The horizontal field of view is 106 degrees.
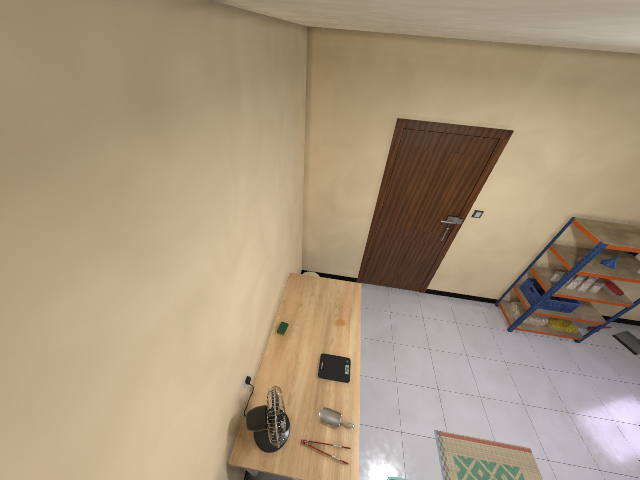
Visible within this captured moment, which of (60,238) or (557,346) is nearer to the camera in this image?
(60,238)

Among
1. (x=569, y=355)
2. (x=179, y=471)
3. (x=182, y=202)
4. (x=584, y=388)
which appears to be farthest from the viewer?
(x=569, y=355)

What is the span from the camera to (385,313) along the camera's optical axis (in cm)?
296.6

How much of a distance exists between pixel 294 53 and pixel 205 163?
47.56 inches

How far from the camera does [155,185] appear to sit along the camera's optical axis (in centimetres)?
53.7

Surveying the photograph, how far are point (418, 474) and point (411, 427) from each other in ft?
0.97

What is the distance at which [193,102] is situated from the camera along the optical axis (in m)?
0.62

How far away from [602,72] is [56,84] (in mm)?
2789

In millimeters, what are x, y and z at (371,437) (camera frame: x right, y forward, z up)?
(434, 2027, -1663)

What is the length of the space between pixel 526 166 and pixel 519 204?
389 millimetres

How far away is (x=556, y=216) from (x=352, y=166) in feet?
6.65

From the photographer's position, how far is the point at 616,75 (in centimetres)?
163.6

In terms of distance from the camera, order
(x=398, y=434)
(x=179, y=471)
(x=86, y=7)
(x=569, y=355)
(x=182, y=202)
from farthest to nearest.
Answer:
(x=569, y=355) > (x=398, y=434) > (x=179, y=471) > (x=182, y=202) > (x=86, y=7)

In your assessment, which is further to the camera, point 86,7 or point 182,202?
point 182,202

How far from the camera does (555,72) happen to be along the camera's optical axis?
5.480 feet

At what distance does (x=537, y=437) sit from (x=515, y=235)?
182.5 centimetres

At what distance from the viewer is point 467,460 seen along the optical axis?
195.2cm

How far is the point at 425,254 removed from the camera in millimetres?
2827

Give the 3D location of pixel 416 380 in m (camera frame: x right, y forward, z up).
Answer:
(0.961, 2.396, -1.398)

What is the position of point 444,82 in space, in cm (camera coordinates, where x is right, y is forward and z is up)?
(92.7, 179.3, 117.3)

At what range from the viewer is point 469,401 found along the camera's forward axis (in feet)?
7.49

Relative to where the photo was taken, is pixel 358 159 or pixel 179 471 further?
pixel 358 159

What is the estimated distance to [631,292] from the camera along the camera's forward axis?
9.068 feet
